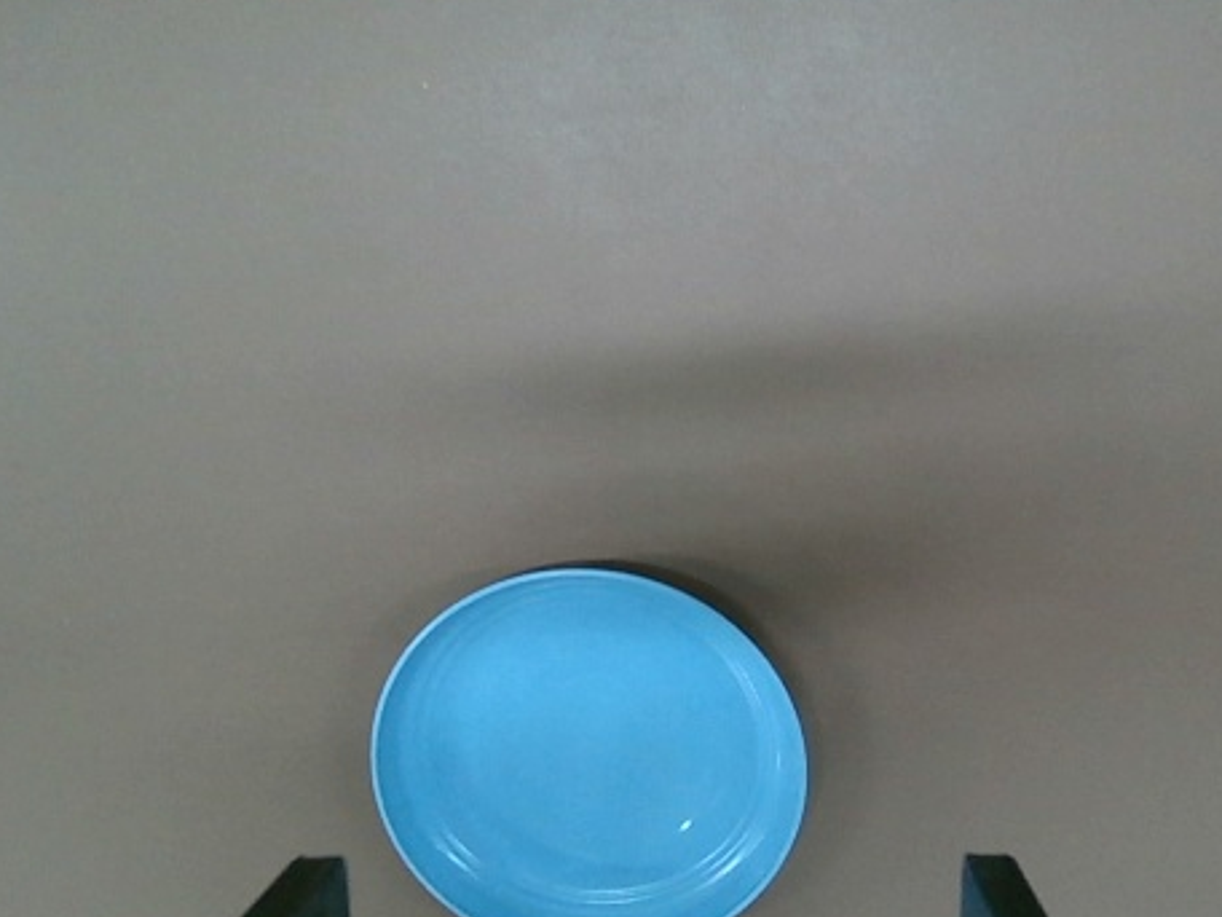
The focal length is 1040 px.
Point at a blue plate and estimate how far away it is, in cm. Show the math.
Position in the image: (588, 744)
Endpoints: (373, 764), (805, 764)
Size in the image = 805 - 373 = 432 px
True size ≈ 19.7 cm
Depth = focal length * true size / size in the image = 1040 * 19.7 / 432 = 47.4 cm
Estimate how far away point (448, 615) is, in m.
0.445
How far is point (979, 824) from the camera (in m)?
0.500
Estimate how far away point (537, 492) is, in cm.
46.1
